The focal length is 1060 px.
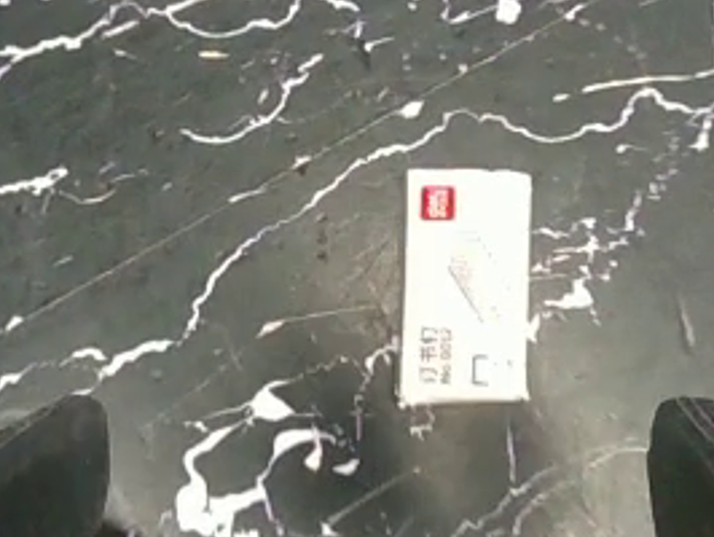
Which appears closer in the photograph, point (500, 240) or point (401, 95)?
point (500, 240)

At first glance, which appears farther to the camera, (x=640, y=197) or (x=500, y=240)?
(x=640, y=197)

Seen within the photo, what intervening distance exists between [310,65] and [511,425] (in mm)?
104

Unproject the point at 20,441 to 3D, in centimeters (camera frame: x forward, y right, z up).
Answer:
(12.2, -3.8, -2.0)

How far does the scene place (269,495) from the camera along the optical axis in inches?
10.29

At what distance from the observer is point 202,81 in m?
0.272

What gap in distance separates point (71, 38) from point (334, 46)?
0.217 feet

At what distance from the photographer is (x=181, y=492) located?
26.2cm

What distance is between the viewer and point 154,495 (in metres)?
0.262

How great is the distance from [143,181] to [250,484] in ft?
0.263

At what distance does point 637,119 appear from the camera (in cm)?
26.9

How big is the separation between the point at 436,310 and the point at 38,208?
0.338 feet

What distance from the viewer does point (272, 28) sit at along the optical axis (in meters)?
0.273

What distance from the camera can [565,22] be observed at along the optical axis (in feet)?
0.893

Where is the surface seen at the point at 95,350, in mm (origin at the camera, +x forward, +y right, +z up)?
(266, -64, -20)

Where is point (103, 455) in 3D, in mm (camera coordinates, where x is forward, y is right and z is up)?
(153, -36, -27)

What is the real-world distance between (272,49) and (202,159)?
33 millimetres

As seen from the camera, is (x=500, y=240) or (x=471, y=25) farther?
(x=471, y=25)

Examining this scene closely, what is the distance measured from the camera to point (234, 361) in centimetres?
26.5

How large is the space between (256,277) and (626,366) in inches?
3.78

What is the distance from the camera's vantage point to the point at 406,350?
0.247 metres
